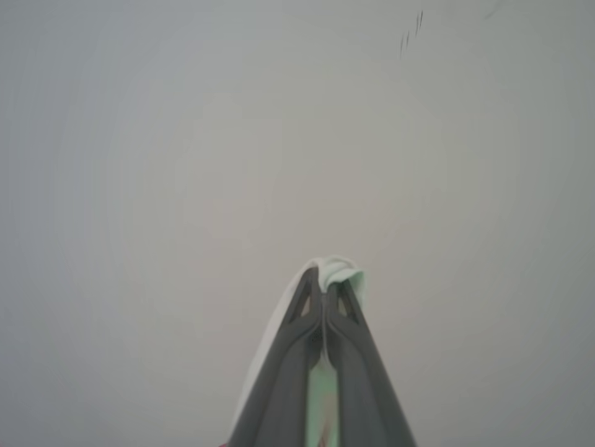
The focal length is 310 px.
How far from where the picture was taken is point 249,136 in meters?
0.44

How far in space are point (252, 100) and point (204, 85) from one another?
71mm

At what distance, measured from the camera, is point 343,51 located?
0.38 metres

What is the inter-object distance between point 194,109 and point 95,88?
15.5 cm

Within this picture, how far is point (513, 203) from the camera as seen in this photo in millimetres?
323

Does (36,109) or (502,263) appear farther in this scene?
(36,109)

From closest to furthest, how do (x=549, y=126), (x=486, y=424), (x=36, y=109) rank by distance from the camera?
(x=549, y=126) → (x=486, y=424) → (x=36, y=109)

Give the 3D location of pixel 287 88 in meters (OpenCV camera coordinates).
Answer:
(-0.011, -0.173, 0.409)

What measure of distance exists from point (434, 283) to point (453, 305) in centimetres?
3.8

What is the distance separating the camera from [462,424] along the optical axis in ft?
1.33

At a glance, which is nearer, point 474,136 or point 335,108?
point 474,136

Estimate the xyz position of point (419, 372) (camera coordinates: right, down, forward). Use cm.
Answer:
(17.7, 21.4, 41.3)

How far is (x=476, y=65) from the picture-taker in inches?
12.44

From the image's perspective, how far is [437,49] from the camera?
0.33 metres

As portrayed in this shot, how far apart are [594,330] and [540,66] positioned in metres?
0.30

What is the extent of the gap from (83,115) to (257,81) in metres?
0.27

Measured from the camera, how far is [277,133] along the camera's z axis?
1.396 ft

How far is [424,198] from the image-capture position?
14.23 inches

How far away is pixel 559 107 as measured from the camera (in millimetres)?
291

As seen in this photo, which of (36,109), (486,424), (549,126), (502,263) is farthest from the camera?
(36,109)

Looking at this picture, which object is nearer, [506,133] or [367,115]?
[506,133]

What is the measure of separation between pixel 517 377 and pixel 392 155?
332 millimetres

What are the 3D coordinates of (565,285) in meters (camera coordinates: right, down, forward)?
(0.306, 0.069, 0.315)
